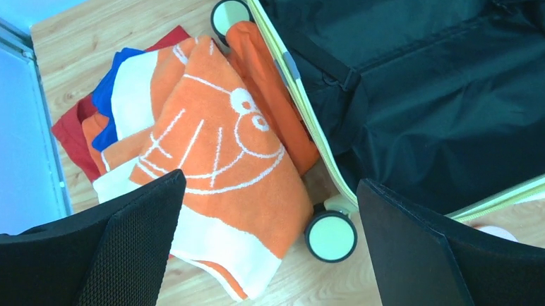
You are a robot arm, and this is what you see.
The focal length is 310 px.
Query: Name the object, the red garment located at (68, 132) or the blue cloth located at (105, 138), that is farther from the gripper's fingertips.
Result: red garment
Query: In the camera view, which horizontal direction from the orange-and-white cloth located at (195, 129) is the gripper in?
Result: right
